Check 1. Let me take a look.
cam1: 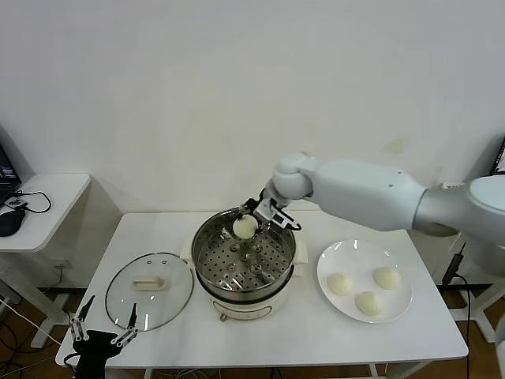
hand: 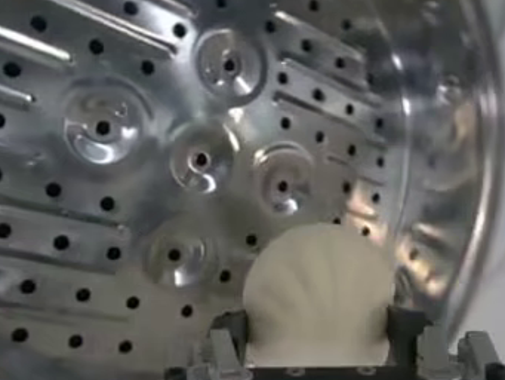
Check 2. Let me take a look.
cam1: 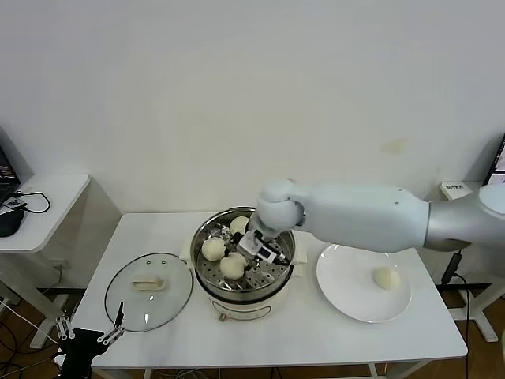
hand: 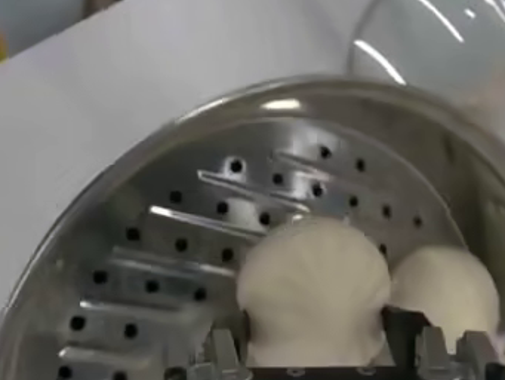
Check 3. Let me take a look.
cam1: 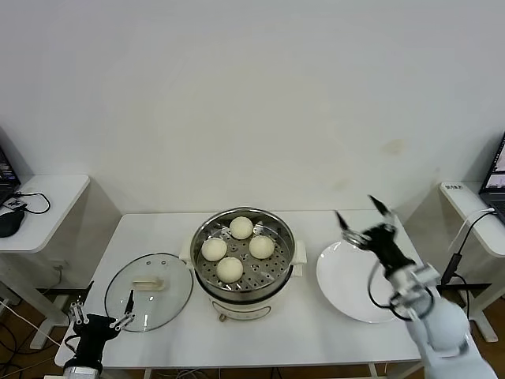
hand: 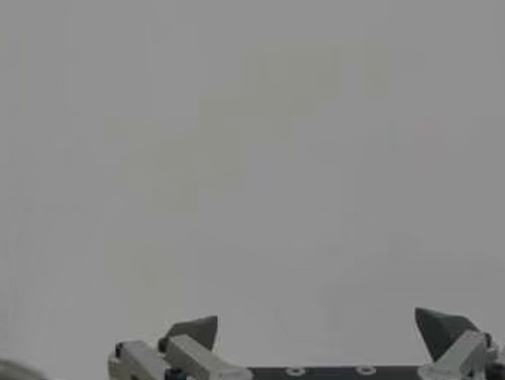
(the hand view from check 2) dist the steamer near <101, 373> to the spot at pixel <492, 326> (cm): 21
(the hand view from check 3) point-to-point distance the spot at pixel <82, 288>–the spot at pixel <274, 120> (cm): 37
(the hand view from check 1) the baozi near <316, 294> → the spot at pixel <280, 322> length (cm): 2
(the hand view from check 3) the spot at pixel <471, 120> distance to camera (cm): 53
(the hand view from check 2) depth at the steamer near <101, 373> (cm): 24
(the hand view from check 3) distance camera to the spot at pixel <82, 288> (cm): 73
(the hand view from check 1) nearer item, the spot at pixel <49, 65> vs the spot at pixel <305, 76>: spot at pixel <49, 65>
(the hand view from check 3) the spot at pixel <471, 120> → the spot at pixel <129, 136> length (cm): 49
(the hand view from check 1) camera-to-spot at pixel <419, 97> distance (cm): 29
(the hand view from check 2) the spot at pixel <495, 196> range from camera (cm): 27
